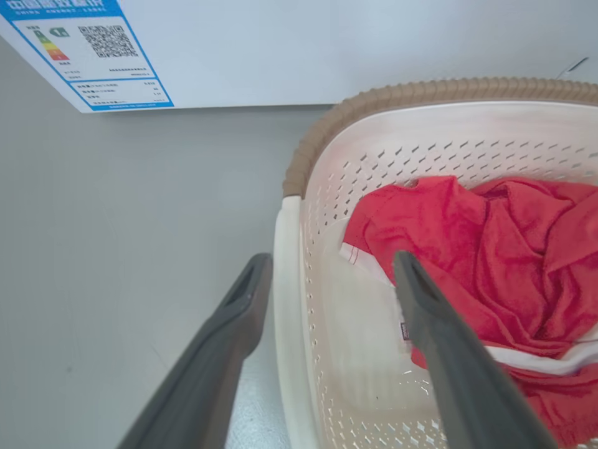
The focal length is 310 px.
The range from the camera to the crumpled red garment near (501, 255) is 0.23 m.
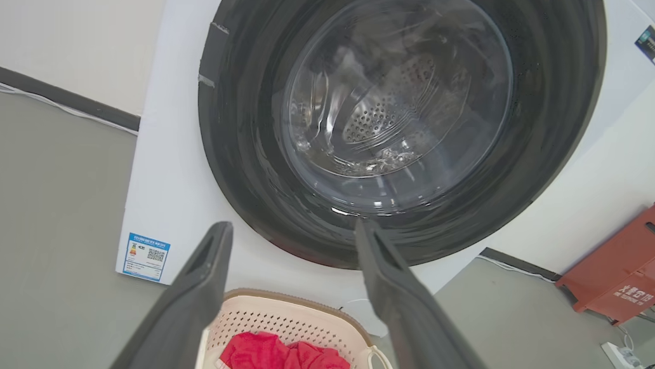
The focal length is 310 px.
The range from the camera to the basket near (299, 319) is 0.58 m.
